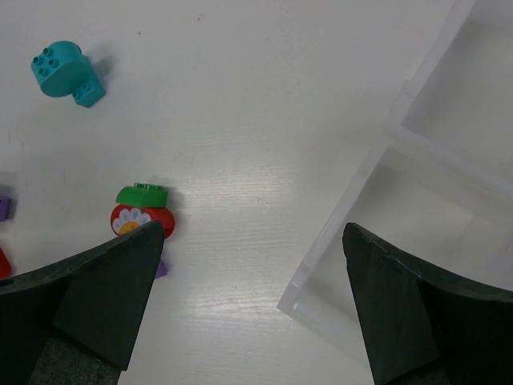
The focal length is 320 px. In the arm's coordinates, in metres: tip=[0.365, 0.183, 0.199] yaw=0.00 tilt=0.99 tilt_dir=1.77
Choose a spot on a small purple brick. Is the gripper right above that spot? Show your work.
Small purple brick: pixel (4, 200)
Where the gripper would land: (310, 224)
Offset right in the picture ≈ -0.402 m
Offset up in the picture ≈ 0.028 m
Picture right, in the arm's axes = (cos(yaw), sin(yaw)) = (cos(0.00), sin(0.00)) = (1.000, 0.000)
Picture up, in the arm's axes = (-sin(yaw), cos(yaw)) = (0.000, 1.000)
Move = offset right × picture right + offset up × picture up = -0.402 × (1.000, 0.000) + 0.028 × (0.000, 1.000) = (-0.402, 0.028) m
New position = tip + move = (0.365, 0.183) + (-0.402, 0.028) = (-0.037, 0.211) m
Length of the move = √((-0.402)² + 0.028²) = 0.403 m
Lined up (within 0.02 m)? 0.403 ≥ 0.02, so no
